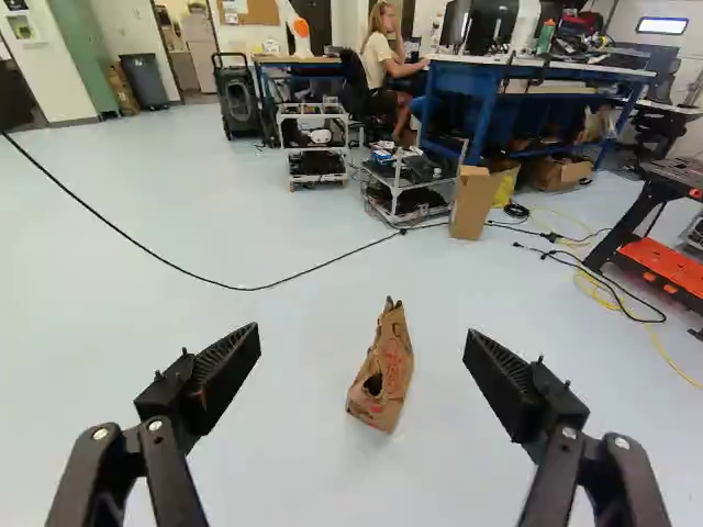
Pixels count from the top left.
### How far is the surface at (572, 332) from me, looking through this camera in m?
About 1.25m.

### How far does the surface at (348, 315) lie from the point of view of this shot in m?
About 1.31m.

### Give me the depth of the surface at (88, 121). Use m.
About 4.38m.

### What is the distance between the camera and the surface at (438, 399) in m?
About 1.00m.

